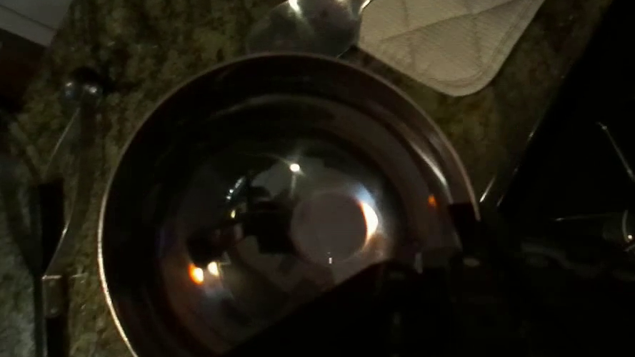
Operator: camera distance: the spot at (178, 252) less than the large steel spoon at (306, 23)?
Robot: Yes.
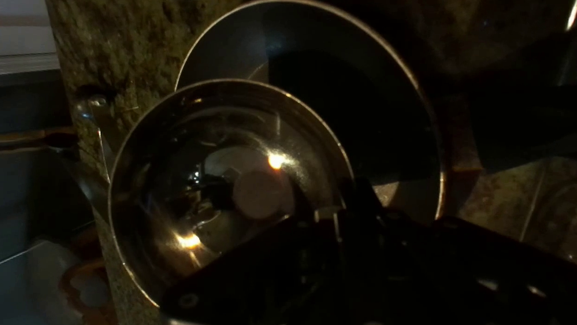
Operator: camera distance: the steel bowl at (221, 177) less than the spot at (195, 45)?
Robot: Yes.
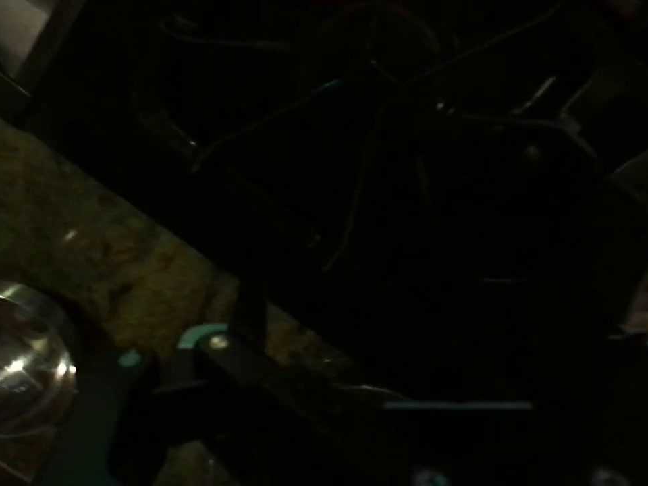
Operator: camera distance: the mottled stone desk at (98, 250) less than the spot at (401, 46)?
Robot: No.
